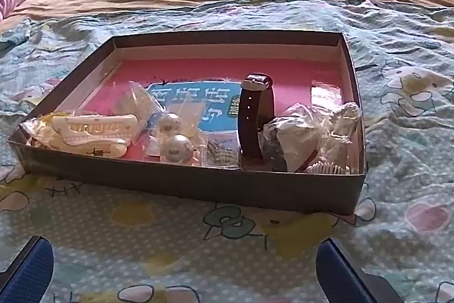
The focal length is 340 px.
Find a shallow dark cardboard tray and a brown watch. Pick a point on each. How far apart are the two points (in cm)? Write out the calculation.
Shallow dark cardboard tray: at (249, 187), depth ≈ 22.2 cm
Brown watch: at (256, 98), depth ≈ 22.1 cm
Offset across the image ≈ 6.0 cm
Depth offset = 22.2 - 22.1 = 0.1 cm
Distance = √(offset across the image² + depth offset²) = √(6.0² + 0.1²) = 6.0 cm
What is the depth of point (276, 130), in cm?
23.0
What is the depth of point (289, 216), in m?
0.221
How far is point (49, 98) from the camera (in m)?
0.350
